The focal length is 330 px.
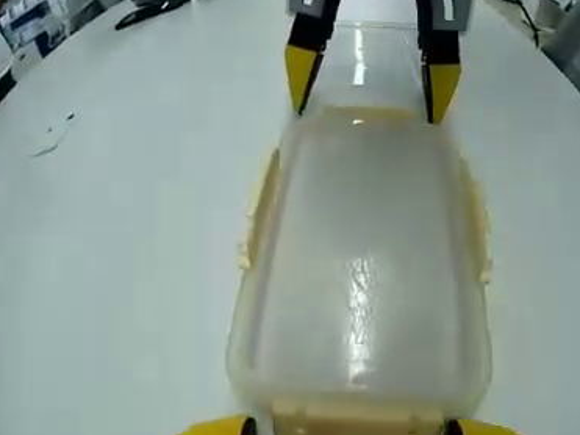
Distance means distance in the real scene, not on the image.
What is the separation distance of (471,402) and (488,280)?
6.1 centimetres

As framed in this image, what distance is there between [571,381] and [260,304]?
0.157 m

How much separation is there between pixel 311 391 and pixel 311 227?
82 mm

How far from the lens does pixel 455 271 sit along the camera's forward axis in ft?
0.472

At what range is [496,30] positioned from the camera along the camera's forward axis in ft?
1.152

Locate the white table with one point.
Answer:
(61, 288)

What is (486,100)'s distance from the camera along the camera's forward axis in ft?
0.761

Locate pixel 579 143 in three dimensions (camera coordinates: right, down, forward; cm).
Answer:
(23.6, -7.6, 19.6)

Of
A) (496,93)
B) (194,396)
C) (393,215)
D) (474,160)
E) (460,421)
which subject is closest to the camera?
(460,421)

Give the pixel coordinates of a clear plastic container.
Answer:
(358, 274)

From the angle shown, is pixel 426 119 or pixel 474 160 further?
pixel 426 119

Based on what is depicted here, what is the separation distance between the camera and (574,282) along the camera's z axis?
0.419 feet

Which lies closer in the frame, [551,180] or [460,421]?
[460,421]

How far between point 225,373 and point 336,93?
213 mm

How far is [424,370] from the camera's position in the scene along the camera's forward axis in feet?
0.390

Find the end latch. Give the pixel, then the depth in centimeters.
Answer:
(358, 432), 9.6 centimeters

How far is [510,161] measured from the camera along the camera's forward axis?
18.6 centimetres

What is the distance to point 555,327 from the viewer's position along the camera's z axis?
0.382 ft

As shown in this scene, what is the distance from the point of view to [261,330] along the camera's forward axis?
0.142 m

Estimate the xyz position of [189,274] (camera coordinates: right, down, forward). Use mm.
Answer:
(-53, 28, 166)
